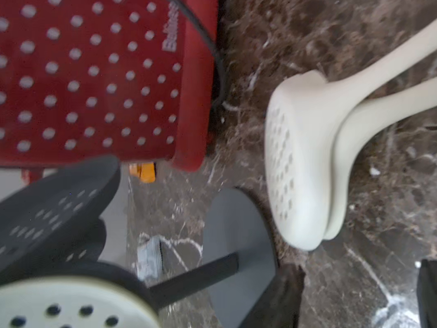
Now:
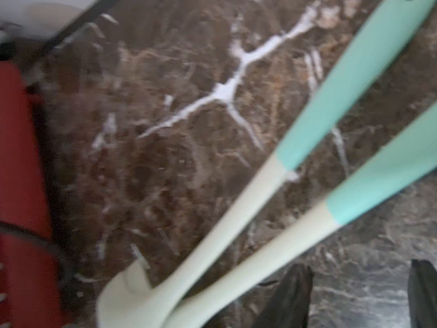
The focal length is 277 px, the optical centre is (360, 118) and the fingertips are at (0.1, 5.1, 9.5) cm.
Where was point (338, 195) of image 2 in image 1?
out of view
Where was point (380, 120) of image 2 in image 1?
out of view
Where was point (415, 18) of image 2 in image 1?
out of view
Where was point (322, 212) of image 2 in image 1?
out of view
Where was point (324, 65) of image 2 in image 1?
out of view
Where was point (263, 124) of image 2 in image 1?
out of view
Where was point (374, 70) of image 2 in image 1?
out of view
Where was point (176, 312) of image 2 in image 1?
[360, 107]
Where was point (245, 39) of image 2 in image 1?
out of view
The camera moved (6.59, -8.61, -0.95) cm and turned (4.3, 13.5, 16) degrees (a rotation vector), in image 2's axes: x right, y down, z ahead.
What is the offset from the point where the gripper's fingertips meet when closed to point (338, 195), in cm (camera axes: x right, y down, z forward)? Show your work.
In image 1: out of view, so can't triangulate
Depth: about 12.7 cm
Right of the camera: about -1.0 cm
Down from the camera: about 3.3 cm
Offset = (right, down, depth) - fingertips = (-1.0, 3.3, 12.7) - (0.1, 5.1, 9.5) = (-1.1, -1.8, 3.2) cm
Between the fingers? no
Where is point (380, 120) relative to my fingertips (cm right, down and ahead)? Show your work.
In image 1: out of view, so can't triangulate
Depth: about 13.7 cm
Right of the camera = (x - centre x) * depth / focal length = (380 - 360) * 13.7 / 277 = 1.0 cm
Down from the camera = (y - centre y) * depth / focal length = (120 - 118) * 13.7 / 277 = 0.1 cm
Offset = (right, down, depth) - fingertips = (1.0, 0.1, 13.7) - (0.1, 5.1, 9.5) = (0.9, -5.0, 4.2) cm
Between the fingers? no
